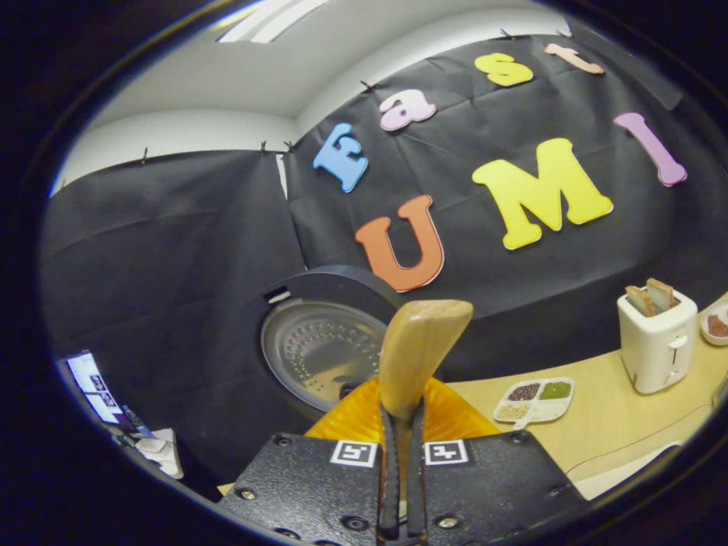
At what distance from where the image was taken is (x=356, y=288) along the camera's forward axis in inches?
6.97

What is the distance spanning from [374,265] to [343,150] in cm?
57.2

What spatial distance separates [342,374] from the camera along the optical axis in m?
0.23

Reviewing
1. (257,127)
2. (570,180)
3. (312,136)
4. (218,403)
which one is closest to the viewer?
(570,180)

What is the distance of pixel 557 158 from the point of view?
46.4 centimetres

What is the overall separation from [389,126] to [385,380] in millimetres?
972

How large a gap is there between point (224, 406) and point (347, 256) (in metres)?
0.78

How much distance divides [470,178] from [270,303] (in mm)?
684

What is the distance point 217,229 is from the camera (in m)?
0.84

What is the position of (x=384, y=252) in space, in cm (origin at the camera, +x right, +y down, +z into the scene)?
(6.6, -7.8, 80.7)

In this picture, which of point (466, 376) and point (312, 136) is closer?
point (466, 376)

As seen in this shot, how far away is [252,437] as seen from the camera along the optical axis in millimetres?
606

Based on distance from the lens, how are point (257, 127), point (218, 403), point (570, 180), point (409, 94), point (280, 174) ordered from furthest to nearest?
point (257, 127) → point (280, 174) → point (409, 94) → point (218, 403) → point (570, 180)

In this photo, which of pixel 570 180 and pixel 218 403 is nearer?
pixel 570 180

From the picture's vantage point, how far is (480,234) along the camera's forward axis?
0.63 meters

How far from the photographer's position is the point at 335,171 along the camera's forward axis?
3.049 ft

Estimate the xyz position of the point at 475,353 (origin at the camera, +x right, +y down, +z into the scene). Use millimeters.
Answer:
(326, 274, 634)

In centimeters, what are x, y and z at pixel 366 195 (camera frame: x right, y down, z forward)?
(0.4, -31.9, 84.7)

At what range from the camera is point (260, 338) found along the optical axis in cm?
23.7

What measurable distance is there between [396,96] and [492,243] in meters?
0.78

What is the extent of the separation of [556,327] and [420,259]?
18.51 inches

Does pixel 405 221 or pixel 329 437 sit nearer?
pixel 329 437

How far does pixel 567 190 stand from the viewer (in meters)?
0.46
